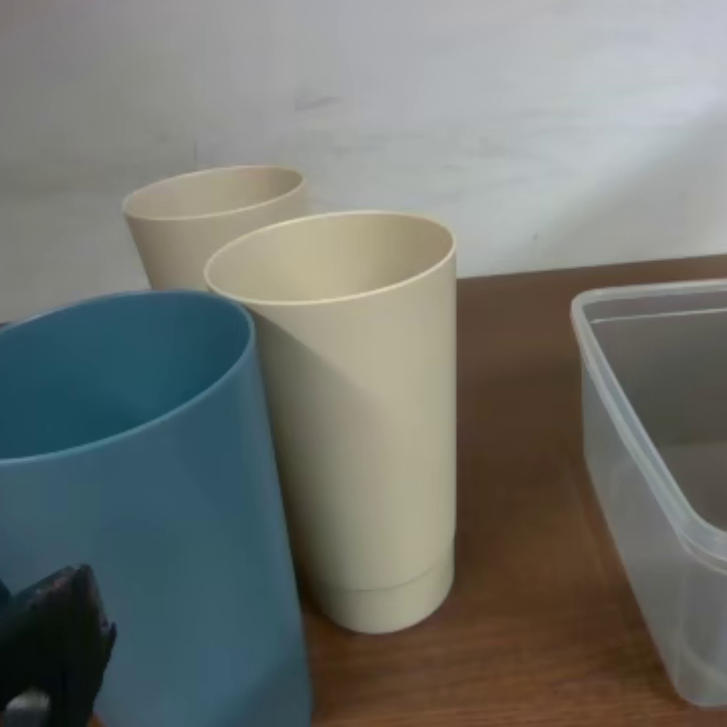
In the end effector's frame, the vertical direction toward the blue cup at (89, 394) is down.
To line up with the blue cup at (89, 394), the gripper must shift left.
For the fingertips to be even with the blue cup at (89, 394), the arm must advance 4.9 in.
